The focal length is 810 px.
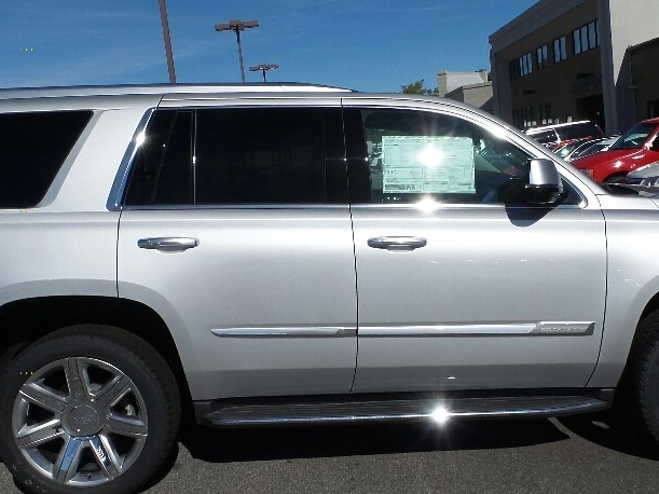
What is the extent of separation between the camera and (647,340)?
3.78 metres

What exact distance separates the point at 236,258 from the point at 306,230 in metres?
0.34

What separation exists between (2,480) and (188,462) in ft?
3.08

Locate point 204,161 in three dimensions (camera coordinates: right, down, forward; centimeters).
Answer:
(-59, -41, 387)

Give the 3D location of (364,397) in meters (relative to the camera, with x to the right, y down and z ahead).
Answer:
(0.16, 0.71, 3.83)

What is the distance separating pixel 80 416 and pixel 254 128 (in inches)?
62.0

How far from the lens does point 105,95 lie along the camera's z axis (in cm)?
399

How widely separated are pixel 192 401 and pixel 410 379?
1036 mm

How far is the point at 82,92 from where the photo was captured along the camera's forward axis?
407cm

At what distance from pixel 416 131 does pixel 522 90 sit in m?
49.5

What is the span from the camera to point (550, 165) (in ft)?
12.1

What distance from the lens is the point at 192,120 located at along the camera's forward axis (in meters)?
3.92

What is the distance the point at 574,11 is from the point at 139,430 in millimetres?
40412

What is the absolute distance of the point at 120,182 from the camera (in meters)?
3.80

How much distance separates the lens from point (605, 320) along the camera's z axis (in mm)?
3701

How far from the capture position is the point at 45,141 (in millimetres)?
3874

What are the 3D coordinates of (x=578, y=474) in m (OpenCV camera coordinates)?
(1.21, 1.10, 3.89)

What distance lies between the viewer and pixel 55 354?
146 inches
